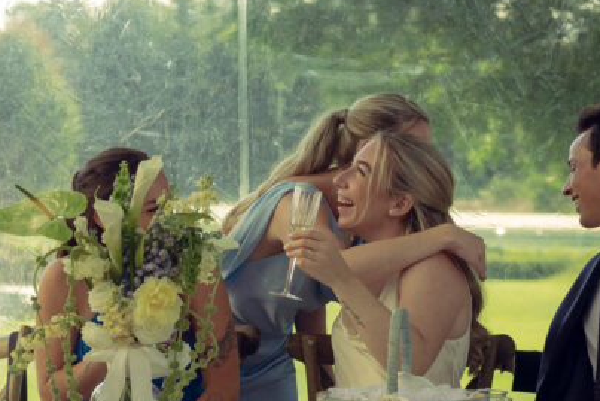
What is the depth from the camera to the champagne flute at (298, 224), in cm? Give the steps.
Edges: (308, 184), (287, 299)
Actual size across the line of sight ≈ 28.6 cm
Size in the image = √((308 - 287)² + (299 - 184)²) = 117 px
Focal length ≈ 1450 px
Depth = focal length × actual size / size in the image = 1450 × 28.6 / 117 = 354.4 cm
